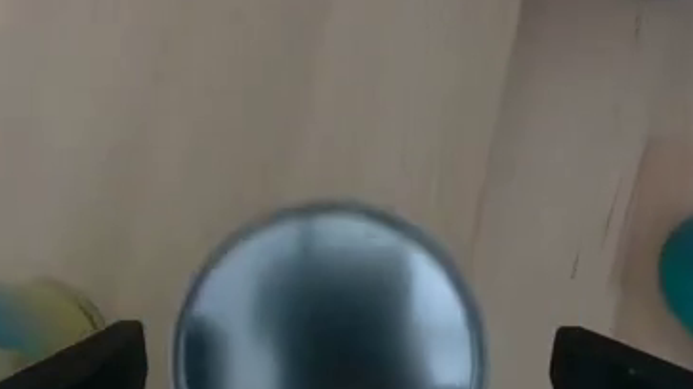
Query: Please give distance of the point at x=684, y=384 from the upright silver-topped can located at x=327, y=378.
A: 68 mm
B: 22 mm
C: 13 mm
D: 39 mm
Result: A
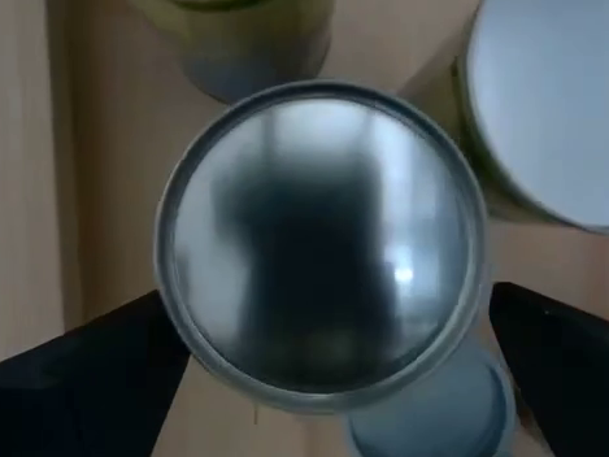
Query: Please give distance of the pale-topped can located at x=600, y=111 from the yellow-green labelled can located at x=248, y=31.
A: 80 mm
B: 268 mm
C: 44 mm
D: 147 mm
Result: A
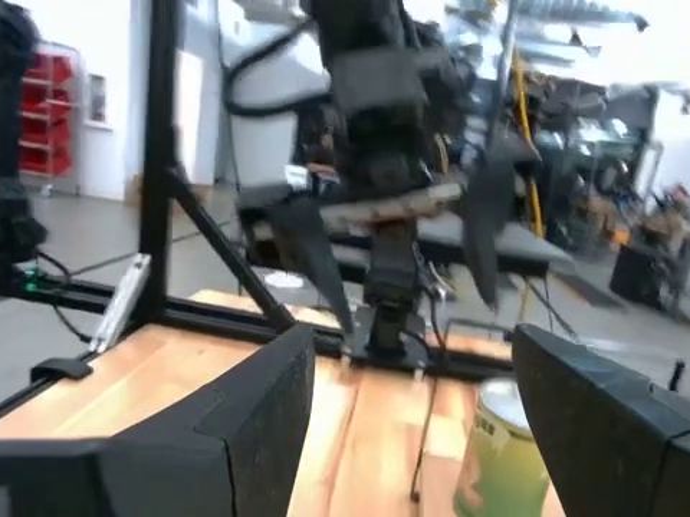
Query: Please give distance of the can located at x=502, y=445 from the point at x=669, y=349.
A: 2453 mm
B: 3442 mm
C: 4830 mm
Result: B
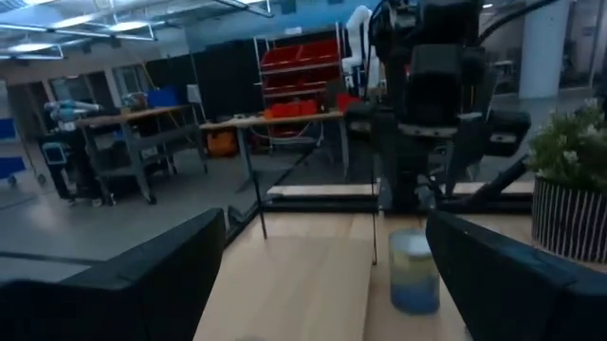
Query: Please give distance of the point at x=375, y=281 from the blue-and-yellow can located at x=415, y=275.
A: 556 mm
B: 119 mm
C: 257 mm
Result: B
